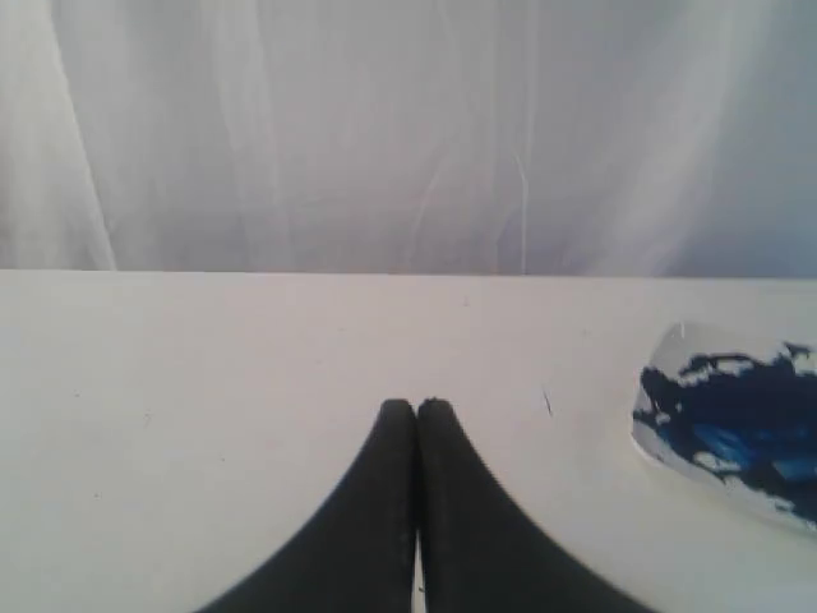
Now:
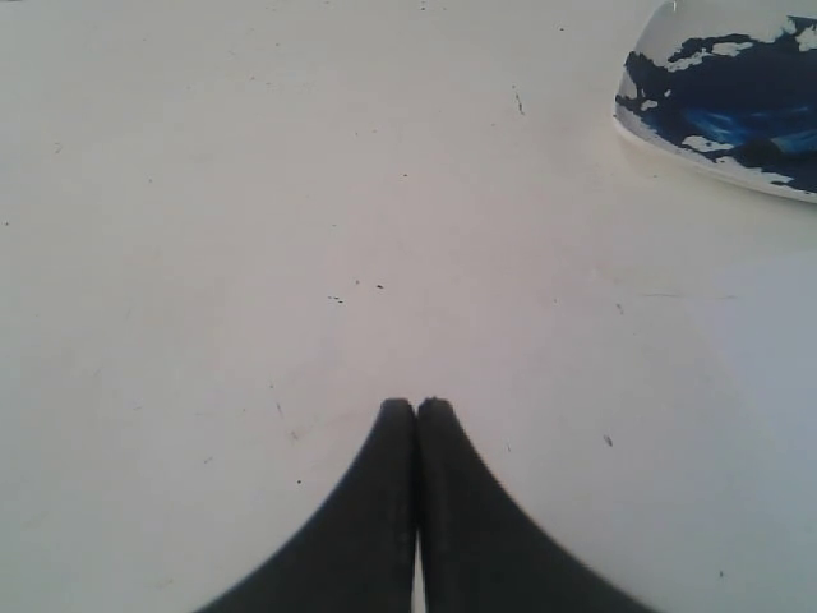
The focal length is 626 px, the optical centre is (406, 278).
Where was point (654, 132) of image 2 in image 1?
[668, 447]
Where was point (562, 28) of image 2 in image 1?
[585, 332]
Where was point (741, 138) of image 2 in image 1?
[746, 458]
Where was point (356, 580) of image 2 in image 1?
on the gripper
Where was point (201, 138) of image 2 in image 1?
[273, 416]
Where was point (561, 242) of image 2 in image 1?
[587, 552]
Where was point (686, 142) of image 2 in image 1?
[696, 458]
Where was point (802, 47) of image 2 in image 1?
[797, 371]
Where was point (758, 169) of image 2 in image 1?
[763, 492]
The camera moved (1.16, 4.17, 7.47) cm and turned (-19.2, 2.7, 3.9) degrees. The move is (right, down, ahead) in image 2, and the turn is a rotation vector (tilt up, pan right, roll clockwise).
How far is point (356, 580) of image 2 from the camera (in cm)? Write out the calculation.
In image 1: it moves with the camera, so can't triangulate
Depth ≈ 6.4 cm
